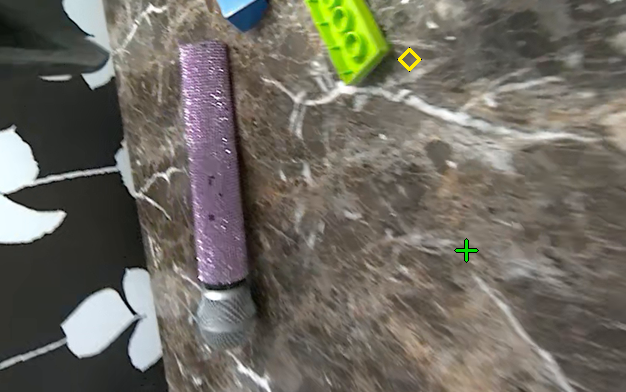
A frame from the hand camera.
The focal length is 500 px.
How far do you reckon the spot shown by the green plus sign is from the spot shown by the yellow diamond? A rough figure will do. About 9 cm
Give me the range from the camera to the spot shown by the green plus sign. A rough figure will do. About 26 cm
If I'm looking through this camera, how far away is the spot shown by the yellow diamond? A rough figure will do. About 26 cm
